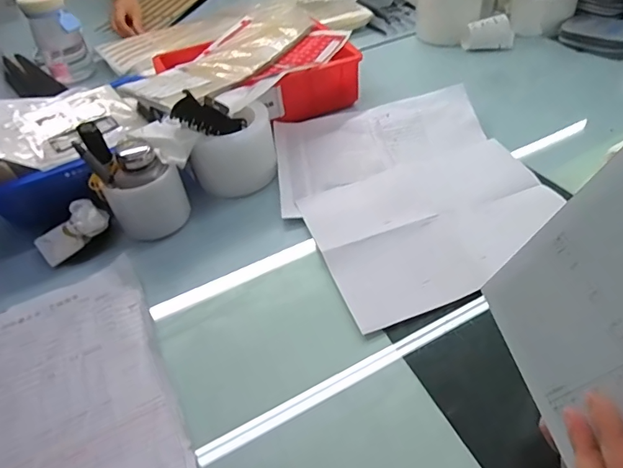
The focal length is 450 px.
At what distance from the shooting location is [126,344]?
18.16 inches

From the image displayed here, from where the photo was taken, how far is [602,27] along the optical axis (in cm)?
79.2

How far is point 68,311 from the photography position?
498 mm

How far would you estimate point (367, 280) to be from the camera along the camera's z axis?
46.5 cm

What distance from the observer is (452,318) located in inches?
17.42

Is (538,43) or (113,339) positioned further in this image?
(538,43)

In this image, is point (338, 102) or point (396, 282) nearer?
point (396, 282)

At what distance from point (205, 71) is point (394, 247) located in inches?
15.87

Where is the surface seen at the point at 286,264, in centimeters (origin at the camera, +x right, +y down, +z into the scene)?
(-2.7, 3.4, 50.3)

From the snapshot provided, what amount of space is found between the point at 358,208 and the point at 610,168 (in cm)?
33.2

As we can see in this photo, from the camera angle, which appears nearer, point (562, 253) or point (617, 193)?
point (617, 193)

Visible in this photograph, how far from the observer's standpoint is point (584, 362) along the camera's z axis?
264 mm

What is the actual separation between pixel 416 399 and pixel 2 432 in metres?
0.363

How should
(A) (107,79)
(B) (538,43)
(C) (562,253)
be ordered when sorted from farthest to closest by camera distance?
(A) (107,79), (B) (538,43), (C) (562,253)

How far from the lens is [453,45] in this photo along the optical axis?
87.2cm

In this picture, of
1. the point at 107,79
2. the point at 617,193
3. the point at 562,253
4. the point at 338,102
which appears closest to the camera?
the point at 617,193

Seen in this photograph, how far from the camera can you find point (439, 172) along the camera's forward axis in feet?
1.899

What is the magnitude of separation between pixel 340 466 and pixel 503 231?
11.55 inches

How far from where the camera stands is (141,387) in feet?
1.399

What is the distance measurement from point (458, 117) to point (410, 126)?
71 mm

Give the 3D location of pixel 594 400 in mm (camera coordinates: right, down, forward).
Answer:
(158, 92, 252)

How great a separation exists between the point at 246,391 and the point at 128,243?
9.99 inches

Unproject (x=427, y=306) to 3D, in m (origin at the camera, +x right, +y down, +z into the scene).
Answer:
(0.115, 0.072, 0.450)
